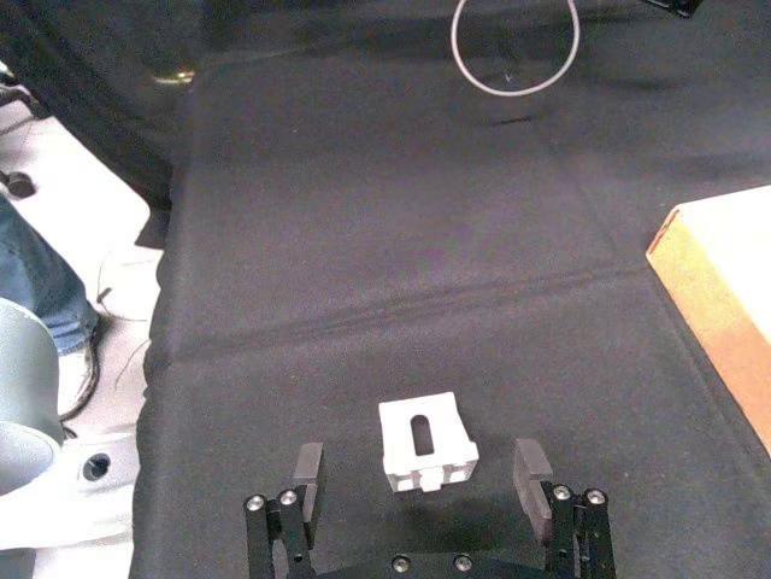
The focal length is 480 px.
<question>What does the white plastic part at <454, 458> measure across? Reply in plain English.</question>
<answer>It's about 3.5 cm across.</answer>
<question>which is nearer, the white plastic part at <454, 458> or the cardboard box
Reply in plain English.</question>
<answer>The closer one is the white plastic part.</answer>
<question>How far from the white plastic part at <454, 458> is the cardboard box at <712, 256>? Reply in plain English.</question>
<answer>That's roughly 15.4 cm.</answer>
